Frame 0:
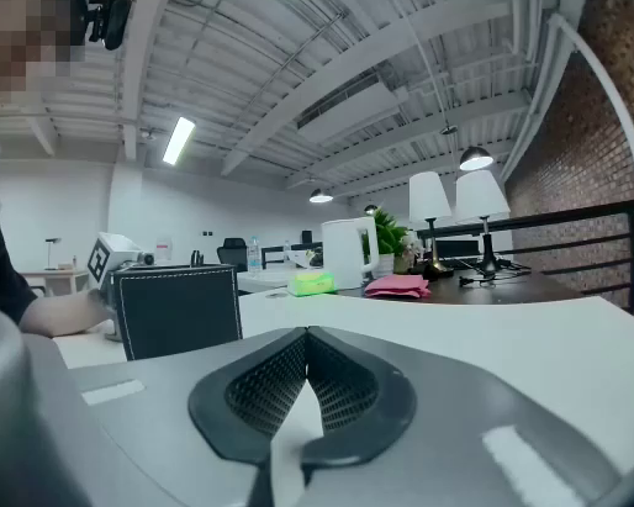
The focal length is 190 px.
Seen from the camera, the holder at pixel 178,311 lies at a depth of 11 centimetres.
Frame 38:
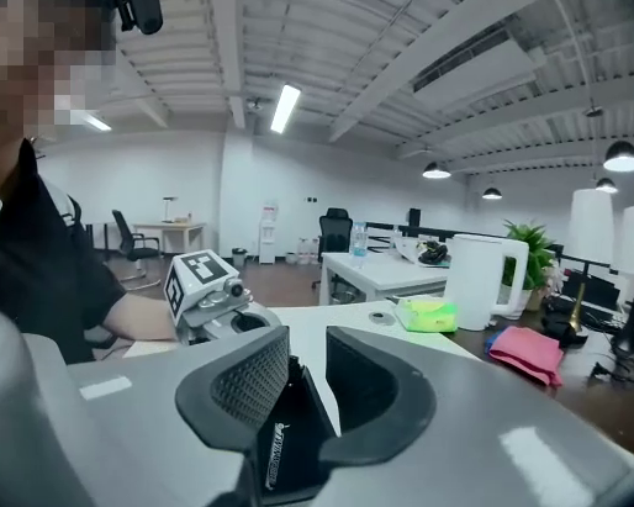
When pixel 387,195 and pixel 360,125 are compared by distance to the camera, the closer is pixel 360,125.
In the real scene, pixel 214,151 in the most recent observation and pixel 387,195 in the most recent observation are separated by 371 centimetres, point to point.
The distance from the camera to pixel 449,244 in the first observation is 96 centimetres.
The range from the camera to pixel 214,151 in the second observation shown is 283 centimetres.
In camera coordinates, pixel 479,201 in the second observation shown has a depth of 459 centimetres.
